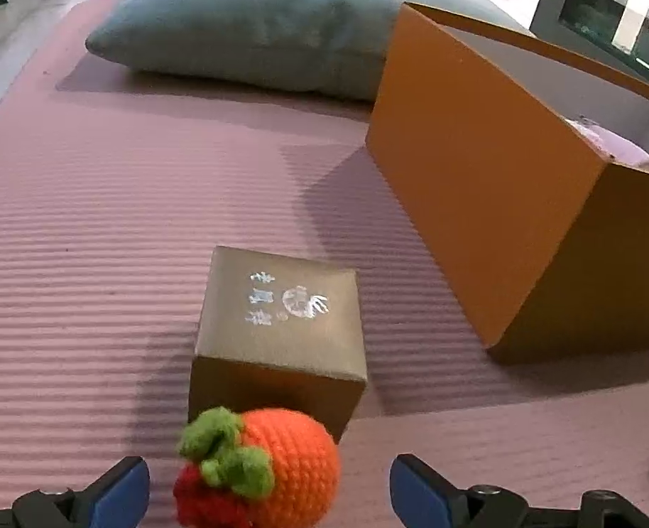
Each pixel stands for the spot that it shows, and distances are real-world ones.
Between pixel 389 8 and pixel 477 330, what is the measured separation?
0.28 metres

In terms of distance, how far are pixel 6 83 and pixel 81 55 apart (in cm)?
8.6

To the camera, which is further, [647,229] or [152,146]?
[152,146]

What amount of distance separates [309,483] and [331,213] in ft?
0.67

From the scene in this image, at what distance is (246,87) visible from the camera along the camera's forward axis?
0.43m

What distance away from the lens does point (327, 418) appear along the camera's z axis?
174 millimetres

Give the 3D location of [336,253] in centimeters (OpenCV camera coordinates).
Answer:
(0.6, -0.6, 28.4)

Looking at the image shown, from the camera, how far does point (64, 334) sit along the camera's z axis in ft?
0.67

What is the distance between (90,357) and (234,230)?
0.359 ft

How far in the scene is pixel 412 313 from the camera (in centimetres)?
26.2

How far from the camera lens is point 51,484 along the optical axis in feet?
0.51

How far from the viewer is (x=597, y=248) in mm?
208

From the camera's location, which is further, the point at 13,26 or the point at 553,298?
the point at 13,26

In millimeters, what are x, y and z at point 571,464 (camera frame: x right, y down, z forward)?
(118, 88, 212)

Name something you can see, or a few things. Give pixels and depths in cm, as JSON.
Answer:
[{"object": "bronze-brown small box", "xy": [281, 327], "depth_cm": 17.5}, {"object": "orange box", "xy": [519, 207], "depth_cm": 22.8}, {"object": "orange crocheted fruit", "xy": [292, 470], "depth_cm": 12.1}, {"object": "pink ribbed mat", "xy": [57, 292], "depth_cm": 22.2}]

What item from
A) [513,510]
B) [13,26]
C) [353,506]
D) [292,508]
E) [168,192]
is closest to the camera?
[513,510]

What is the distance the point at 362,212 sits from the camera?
1.045ft

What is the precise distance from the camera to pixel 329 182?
0.34 meters
